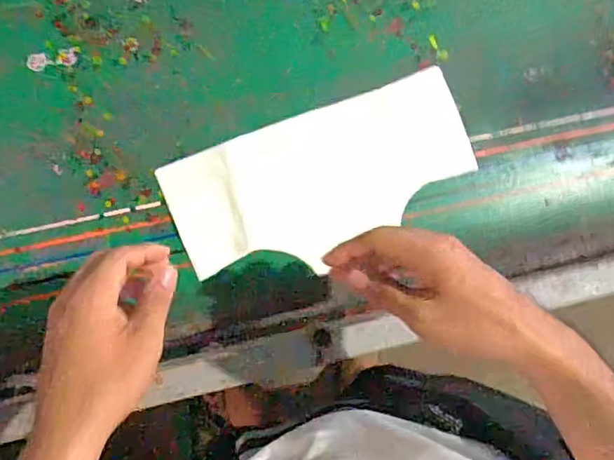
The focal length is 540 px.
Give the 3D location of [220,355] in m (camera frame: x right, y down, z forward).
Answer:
(-0.081, 0.118, 0.505)

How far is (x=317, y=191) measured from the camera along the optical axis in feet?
1.702

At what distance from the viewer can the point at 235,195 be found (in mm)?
508

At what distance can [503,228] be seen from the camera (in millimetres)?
537

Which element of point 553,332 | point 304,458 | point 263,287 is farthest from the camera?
point 263,287

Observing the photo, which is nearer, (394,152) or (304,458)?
(304,458)

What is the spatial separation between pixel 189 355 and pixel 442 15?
421 mm

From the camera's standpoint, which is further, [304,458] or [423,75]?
[423,75]

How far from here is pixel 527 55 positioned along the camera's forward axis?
55.4 cm

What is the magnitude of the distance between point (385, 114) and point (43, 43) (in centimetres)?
33.4

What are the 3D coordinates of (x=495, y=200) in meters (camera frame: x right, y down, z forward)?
(0.188, -0.030, 0.537)

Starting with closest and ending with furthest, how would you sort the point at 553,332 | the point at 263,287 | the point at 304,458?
the point at 553,332 < the point at 304,458 < the point at 263,287

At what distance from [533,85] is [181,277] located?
1.315 ft

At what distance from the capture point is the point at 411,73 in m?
0.540

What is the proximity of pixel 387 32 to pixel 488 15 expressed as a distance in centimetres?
10.9

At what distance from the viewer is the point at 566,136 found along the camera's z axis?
54.5 cm

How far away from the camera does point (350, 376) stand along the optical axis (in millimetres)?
508

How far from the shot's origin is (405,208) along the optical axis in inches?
20.72

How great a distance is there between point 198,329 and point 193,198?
0.122m

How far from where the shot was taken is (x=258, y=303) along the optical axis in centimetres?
51.2

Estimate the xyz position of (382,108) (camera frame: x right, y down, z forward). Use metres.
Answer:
(0.075, -0.121, 0.533)

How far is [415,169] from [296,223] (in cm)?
13.0

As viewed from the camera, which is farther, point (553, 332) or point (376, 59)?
point (376, 59)
